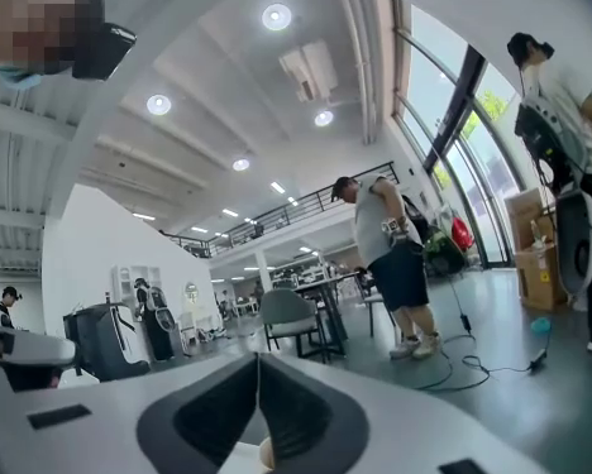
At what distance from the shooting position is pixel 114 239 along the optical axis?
9.415 feet

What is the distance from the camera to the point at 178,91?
4.109 meters

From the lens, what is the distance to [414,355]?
1249mm

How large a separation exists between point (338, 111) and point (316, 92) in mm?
1676

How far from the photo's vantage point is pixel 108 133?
13.141 ft

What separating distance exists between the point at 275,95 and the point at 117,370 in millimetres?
7214

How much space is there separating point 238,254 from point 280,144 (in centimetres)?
479.5

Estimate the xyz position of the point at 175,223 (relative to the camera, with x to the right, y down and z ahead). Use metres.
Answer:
(-6.211, -0.862, 8.696)

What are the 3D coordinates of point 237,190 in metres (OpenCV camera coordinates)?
(-2.635, -2.193, 8.401)

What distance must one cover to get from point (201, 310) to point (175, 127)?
582.5cm

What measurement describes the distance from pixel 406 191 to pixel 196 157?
7.522 metres

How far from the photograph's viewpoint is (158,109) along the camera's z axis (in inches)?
130.72

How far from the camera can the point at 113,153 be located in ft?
15.053

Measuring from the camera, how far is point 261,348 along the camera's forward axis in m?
2.518

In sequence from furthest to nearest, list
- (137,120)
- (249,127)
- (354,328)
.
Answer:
(249,127), (137,120), (354,328)

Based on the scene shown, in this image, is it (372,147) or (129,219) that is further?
(372,147)

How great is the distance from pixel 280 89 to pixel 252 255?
586.6 centimetres

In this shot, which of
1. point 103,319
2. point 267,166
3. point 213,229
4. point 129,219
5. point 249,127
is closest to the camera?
point 103,319

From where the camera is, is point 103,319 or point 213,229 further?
point 213,229

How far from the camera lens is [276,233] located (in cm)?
700.8

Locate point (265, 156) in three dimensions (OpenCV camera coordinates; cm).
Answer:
(-123.7, -347.2, 784.0)

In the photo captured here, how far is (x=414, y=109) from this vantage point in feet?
13.109

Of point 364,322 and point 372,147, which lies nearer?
point 364,322
